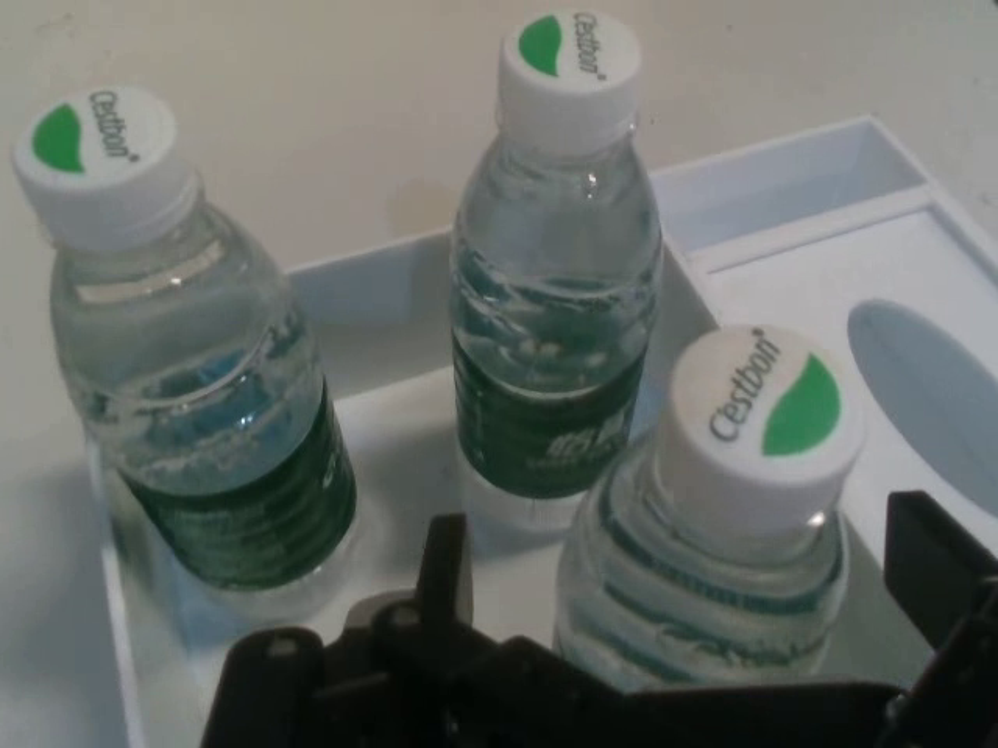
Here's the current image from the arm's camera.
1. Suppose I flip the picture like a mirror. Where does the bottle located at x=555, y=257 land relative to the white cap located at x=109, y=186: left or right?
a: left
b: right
a: left
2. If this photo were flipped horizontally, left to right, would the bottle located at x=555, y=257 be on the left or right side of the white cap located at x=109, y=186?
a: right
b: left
b: left
